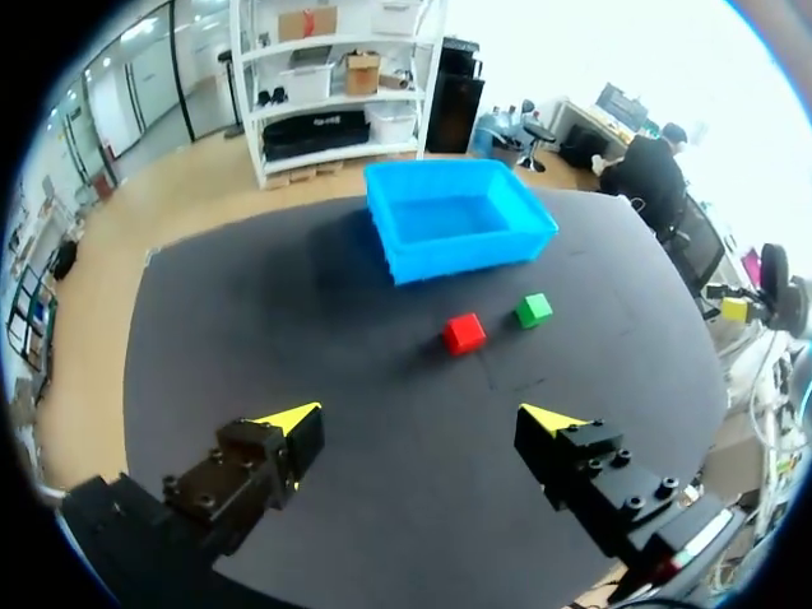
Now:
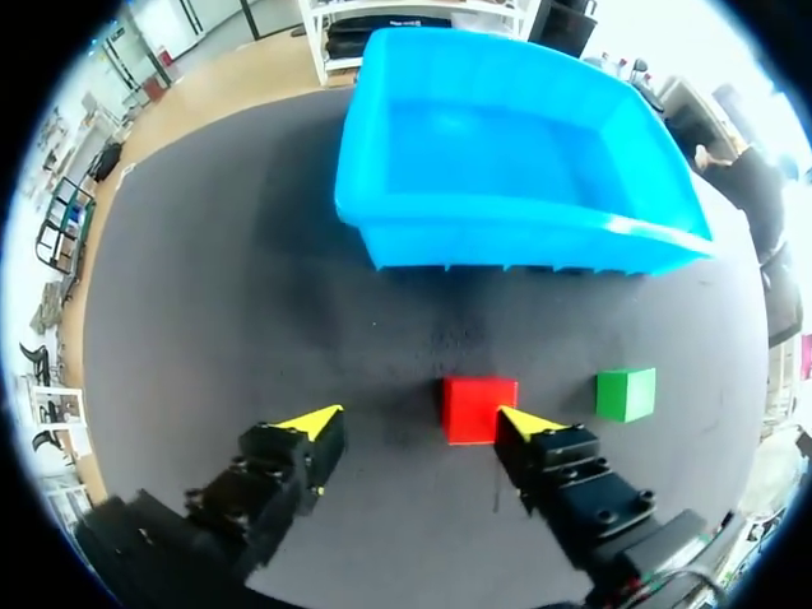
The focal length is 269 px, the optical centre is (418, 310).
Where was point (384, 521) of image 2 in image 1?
[437, 413]
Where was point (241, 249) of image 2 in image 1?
[312, 292]
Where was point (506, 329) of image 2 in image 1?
[460, 300]
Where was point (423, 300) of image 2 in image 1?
[419, 296]
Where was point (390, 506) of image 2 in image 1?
[437, 400]
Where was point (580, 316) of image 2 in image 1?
[495, 287]
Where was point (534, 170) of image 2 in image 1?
[453, 228]
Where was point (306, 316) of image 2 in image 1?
[365, 315]
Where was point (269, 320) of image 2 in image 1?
[344, 322]
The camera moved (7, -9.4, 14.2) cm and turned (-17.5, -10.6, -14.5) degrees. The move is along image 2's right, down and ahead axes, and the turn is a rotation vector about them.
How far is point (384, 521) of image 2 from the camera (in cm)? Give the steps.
In image 1: (437, 413)
Lens distortion: too large to triangulate
Estimated depth ~ 12.2 cm
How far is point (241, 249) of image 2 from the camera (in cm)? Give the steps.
In image 1: (312, 292)
Lens distortion: too large to triangulate
Estimated depth ~ 14.9 cm
